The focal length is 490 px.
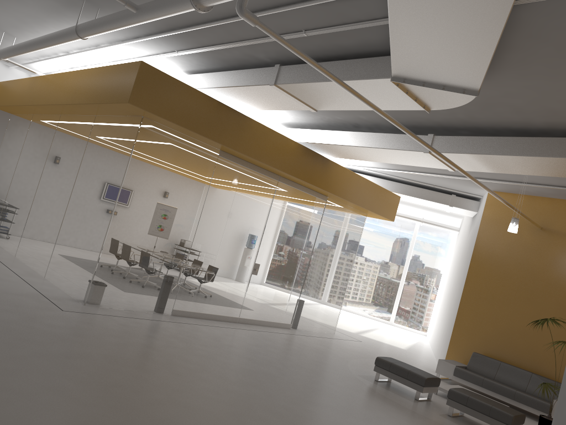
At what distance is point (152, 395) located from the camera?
16.4 ft

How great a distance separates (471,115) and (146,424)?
19.9 ft

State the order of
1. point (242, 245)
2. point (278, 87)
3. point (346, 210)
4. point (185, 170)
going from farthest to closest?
point (346, 210)
point (242, 245)
point (185, 170)
point (278, 87)

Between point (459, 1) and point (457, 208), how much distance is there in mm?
9915

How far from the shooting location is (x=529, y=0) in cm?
427

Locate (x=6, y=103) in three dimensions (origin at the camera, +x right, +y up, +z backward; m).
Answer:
(-6.87, 2.72, -12.20)

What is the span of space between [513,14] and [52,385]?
552 cm

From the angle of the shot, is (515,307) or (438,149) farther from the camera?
(515,307)

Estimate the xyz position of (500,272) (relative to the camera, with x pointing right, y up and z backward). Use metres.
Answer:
(4.98, -1.37, -11.22)

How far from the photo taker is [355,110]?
8.74m

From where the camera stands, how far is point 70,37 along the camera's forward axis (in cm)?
743

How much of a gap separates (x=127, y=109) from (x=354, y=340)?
8216 millimetres

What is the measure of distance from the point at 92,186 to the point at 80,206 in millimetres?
453

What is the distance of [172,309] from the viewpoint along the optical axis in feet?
30.3

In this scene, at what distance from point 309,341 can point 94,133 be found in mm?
6178

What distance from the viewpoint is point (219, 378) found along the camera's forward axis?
20.4 ft

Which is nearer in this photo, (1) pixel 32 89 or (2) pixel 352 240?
(1) pixel 32 89

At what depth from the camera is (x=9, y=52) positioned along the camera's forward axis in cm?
959

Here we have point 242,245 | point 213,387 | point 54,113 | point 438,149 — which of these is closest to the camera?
point 213,387

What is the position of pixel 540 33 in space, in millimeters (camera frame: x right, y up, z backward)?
(2511, 1741, -4774)

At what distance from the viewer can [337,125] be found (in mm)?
10034

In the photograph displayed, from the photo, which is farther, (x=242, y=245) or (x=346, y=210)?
(x=346, y=210)

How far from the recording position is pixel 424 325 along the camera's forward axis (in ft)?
63.7
